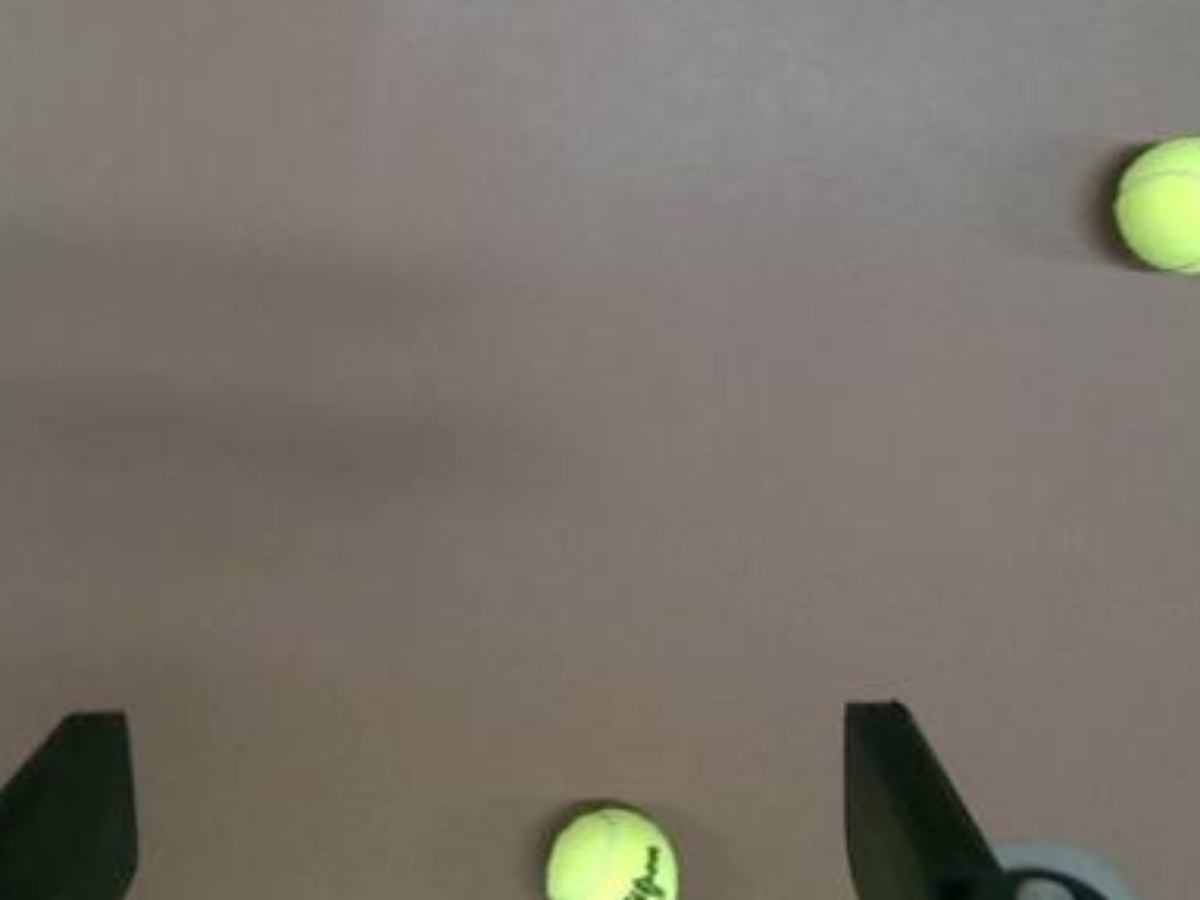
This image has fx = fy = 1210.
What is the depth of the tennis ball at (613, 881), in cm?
62.4
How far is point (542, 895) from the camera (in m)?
0.670
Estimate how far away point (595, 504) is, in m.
0.641
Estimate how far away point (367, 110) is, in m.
0.611
